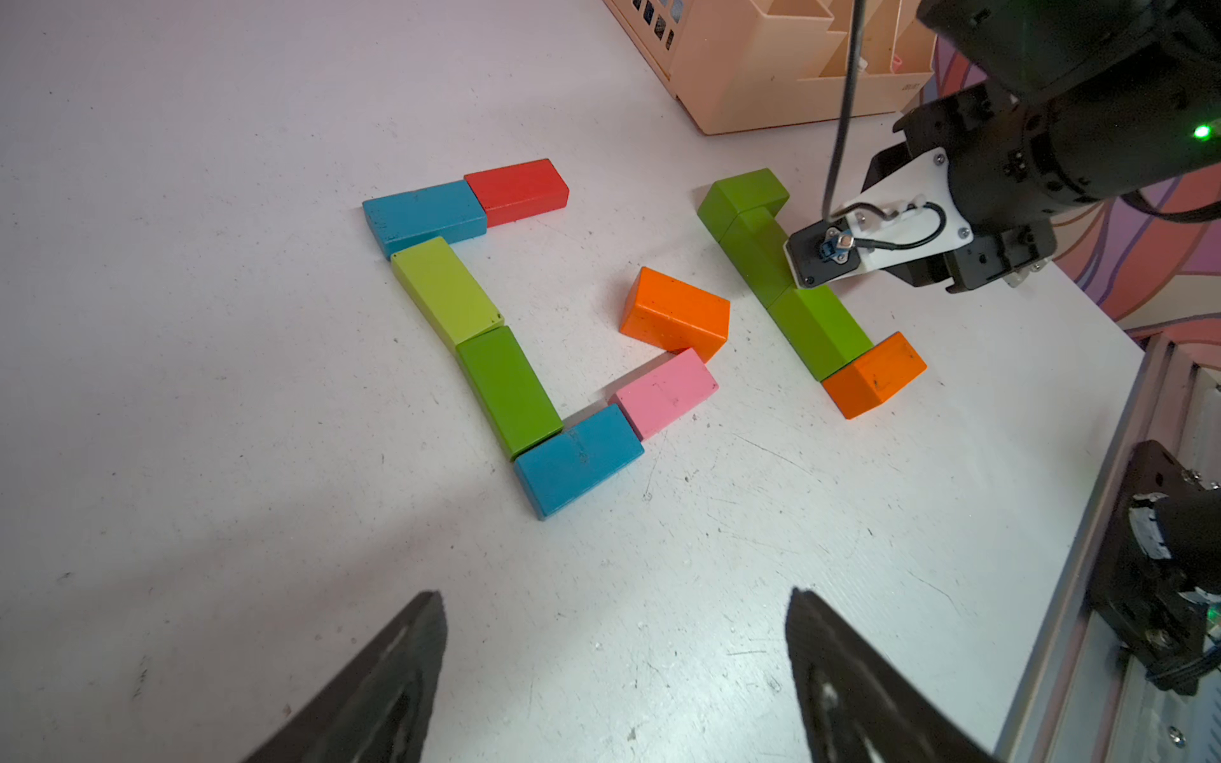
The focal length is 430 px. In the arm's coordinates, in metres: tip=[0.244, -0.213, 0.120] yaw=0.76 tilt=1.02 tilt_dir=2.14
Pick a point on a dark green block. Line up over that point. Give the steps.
Dark green block: at (510, 390)
Spot straight below the gripper: (538, 626)
Offset right in the image ≈ -0.024 m
Offset up in the image ≈ 0.095 m
Image right, in the arm's axes = (cos(yaw), sin(yaw)) = (cos(0.76), sin(0.76)) = (0.725, 0.689)
Image up, in the arm's axes = (-sin(yaw), cos(yaw)) = (-0.689, 0.725)
Move = offset right * image right + offset up * image up = -0.024 * (0.725, 0.689) + 0.095 * (-0.689, 0.725) = (-0.083, 0.052) m
New position = tip + move = (0.244, -0.213) + (-0.083, 0.052) = (0.161, -0.161) m
Length of the move = sqrt((-0.083)^2 + 0.052^2) = 0.098 m
Lined up before moving (within 0.02 m)? 0.098 >= 0.02, so no
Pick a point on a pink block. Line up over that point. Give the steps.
Pink block: at (664, 393)
Spot straight below the gripper: (538, 626)
Offset right in the image ≈ 0.058 m
Offset up in the image ≈ 0.105 m
Image right, in the arm's axes = (cos(yaw), sin(yaw)) = (cos(0.76), sin(0.76)) = (0.725, 0.689)
Image up, in the arm's axes = (-sin(yaw), cos(yaw)) = (-0.689, 0.725)
Move = offset right * image right + offset up * image up = 0.058 * (0.725, 0.689) + 0.105 * (-0.689, 0.725) = (-0.030, 0.116) m
New position = tip + move = (0.244, -0.213) + (-0.030, 0.116) = (0.214, -0.097) m
Length of the move = sqrt((-0.030)^2 + 0.116^2) = 0.120 m
Lined up before moving (within 0.02 m)? 0.120 >= 0.02, so no
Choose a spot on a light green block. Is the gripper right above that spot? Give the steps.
Light green block: at (445, 290)
Spot straight below the gripper: (538, 626)
Offset right in the image ≈ -0.064 m
Offset up in the image ≈ 0.145 m
Image right, in the arm's axes = (cos(yaw), sin(yaw)) = (cos(0.76), sin(0.76)) = (0.725, 0.689)
Image up, in the arm's axes = (-sin(yaw), cos(yaw)) = (-0.689, 0.725)
Move = offset right * image right + offset up * image up = -0.064 * (0.725, 0.689) + 0.145 * (-0.689, 0.725) = (-0.146, 0.061) m
New position = tip + move = (0.244, -0.213) + (-0.146, 0.061) = (0.098, -0.152) m
Length of the move = sqrt((-0.146)^2 + 0.061^2) = 0.158 m
Lined up (within 0.02 m)? 0.158 >= 0.02, so no
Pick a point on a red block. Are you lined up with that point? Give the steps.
Red block: at (518, 187)
Spot straight below the gripper: (538, 626)
Offset right in the image ≈ -0.035 m
Offset up in the image ≈ 0.226 m
Image right, in the arm's axes = (cos(yaw), sin(yaw)) = (cos(0.76), sin(0.76)) = (0.725, 0.689)
Image up, in the arm's axes = (-sin(yaw), cos(yaw)) = (-0.689, 0.725)
Move = offset right * image right + offset up * image up = -0.035 * (0.725, 0.689) + 0.226 * (-0.689, 0.725) = (-0.181, 0.140) m
New position = tip + move = (0.244, -0.213) + (-0.181, 0.140) = (0.063, -0.073) m
Length of the move = sqrt((-0.181)^2 + 0.140^2) = 0.229 m
Lined up (within 0.02 m)? 0.229 >= 0.02, so no
